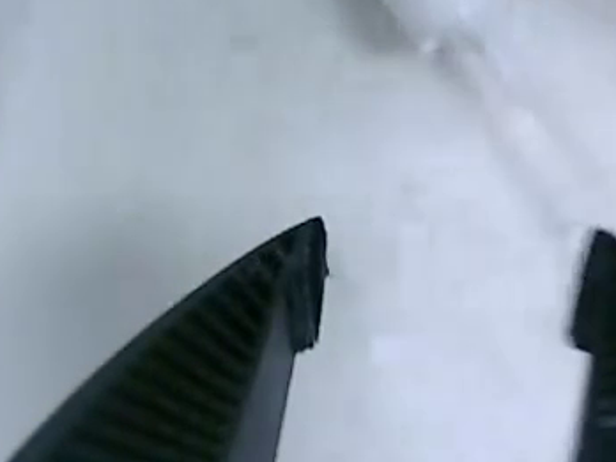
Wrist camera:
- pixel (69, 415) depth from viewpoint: 9.5 centimeters.
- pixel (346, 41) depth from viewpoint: 17.8 centimeters.
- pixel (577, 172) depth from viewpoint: 17.2 centimeters.
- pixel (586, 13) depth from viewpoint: 16.6 centimeters.
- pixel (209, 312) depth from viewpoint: 11.1 centimeters.
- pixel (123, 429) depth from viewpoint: 9.3 centimeters.
